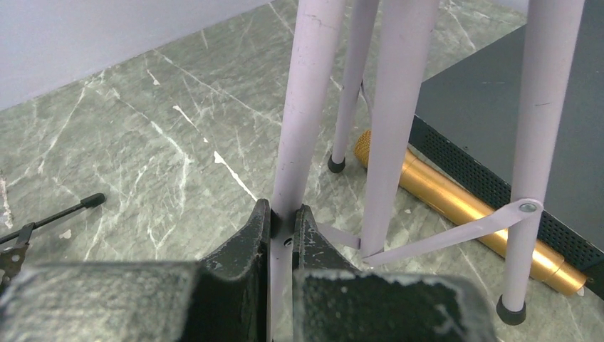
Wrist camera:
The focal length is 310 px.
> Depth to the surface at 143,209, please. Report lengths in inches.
Around 13.4 inches
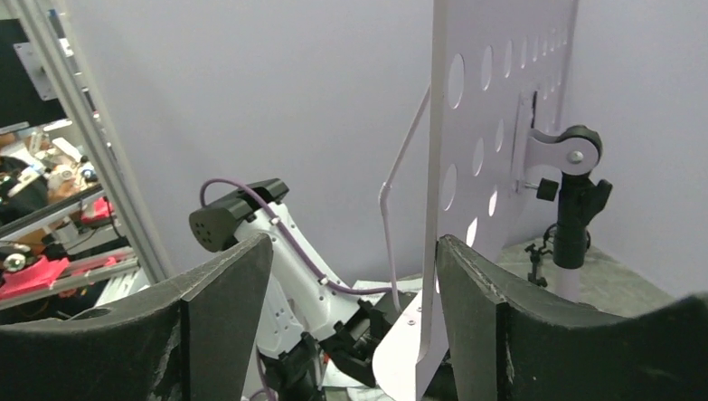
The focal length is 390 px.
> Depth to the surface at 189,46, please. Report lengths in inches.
Around 29.0 inches
